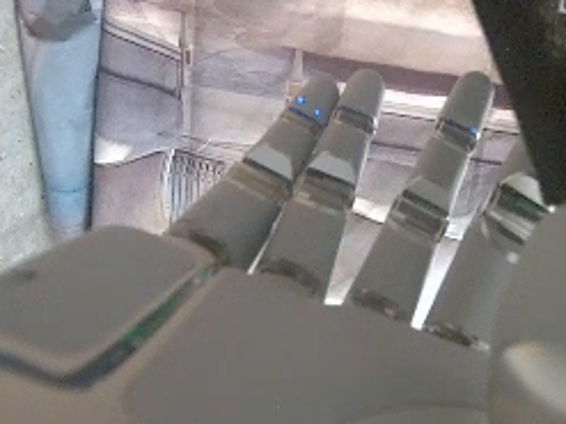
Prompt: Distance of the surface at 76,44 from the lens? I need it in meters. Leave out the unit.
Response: 0.804

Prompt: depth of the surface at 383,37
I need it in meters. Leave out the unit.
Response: 0.749

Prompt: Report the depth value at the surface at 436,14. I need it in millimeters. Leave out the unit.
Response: 724

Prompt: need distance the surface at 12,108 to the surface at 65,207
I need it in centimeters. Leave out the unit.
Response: 16.6

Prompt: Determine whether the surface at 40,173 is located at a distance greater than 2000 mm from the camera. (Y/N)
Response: N.

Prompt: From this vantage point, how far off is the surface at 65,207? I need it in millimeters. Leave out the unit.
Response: 922

